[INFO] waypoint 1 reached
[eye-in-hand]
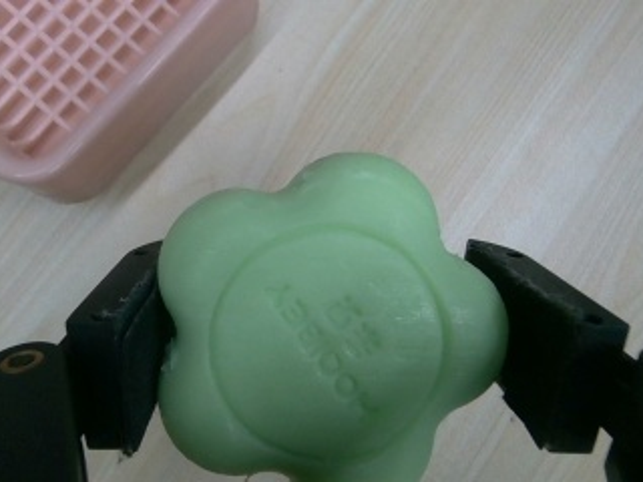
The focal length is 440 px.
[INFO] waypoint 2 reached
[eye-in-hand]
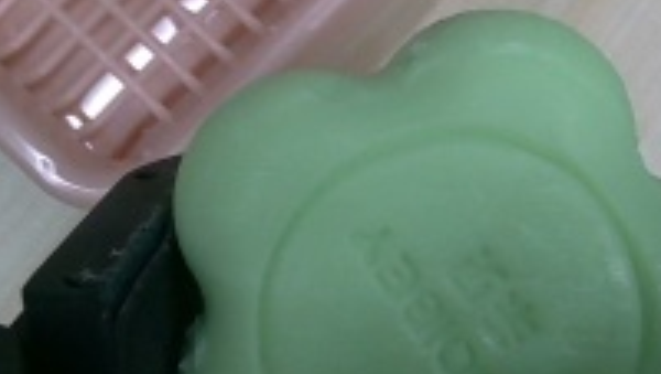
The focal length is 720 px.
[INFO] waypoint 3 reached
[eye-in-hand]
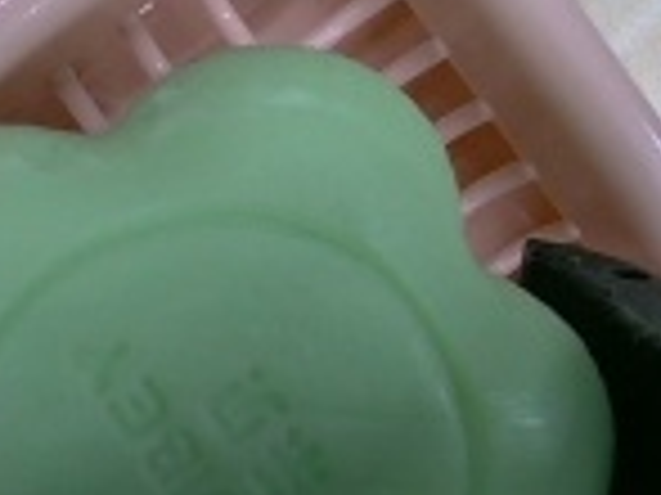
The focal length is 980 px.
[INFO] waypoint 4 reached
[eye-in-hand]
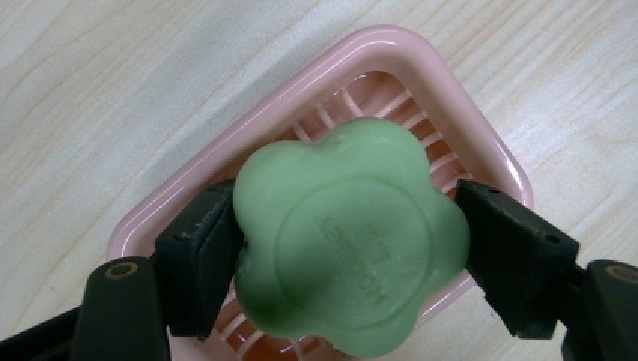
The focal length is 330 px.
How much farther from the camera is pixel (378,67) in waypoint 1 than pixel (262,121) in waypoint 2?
109 mm

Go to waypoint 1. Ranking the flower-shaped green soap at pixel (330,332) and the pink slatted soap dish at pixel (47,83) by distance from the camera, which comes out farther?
The pink slatted soap dish

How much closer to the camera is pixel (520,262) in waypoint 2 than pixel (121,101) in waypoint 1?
68 mm

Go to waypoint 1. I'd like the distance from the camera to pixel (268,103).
178 mm

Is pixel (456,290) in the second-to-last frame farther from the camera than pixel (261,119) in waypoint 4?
No

